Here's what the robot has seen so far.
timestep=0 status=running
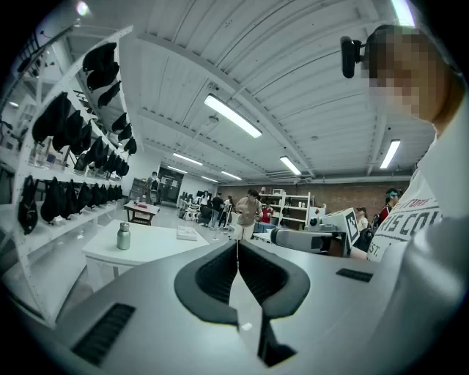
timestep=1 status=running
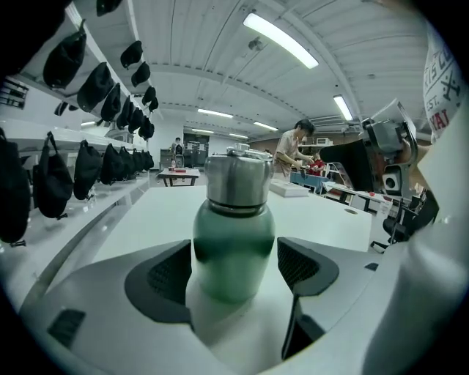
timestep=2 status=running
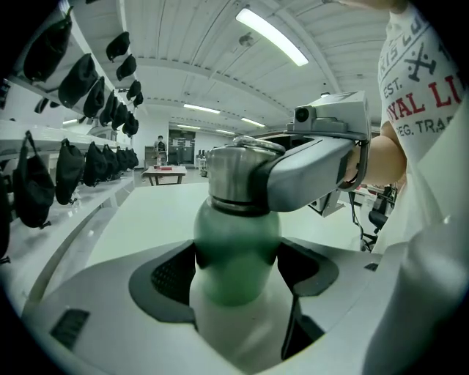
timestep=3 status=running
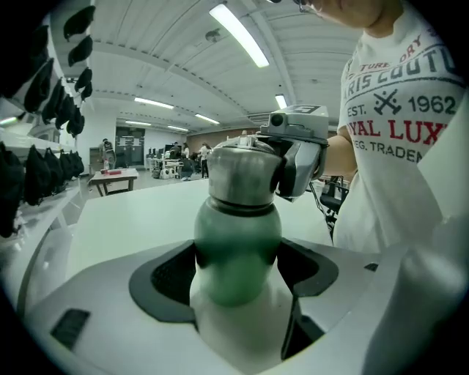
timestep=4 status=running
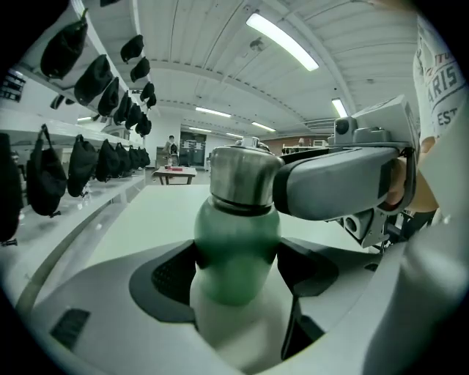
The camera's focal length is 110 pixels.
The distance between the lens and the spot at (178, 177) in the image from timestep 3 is 4.0 m.
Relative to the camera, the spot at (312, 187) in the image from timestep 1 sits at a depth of 2.2 m.
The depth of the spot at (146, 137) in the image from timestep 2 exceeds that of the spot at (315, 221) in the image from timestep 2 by 3.4 m.
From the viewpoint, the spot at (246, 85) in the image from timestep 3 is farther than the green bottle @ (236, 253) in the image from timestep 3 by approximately 2.2 m.
